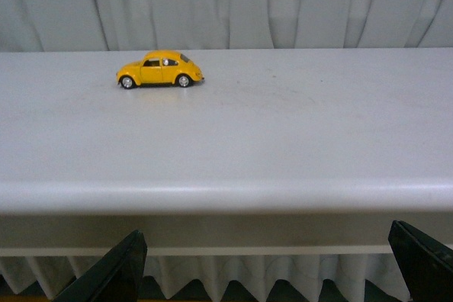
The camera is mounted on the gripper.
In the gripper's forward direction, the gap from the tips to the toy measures thirty-seven centimetres.
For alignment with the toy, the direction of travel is left.
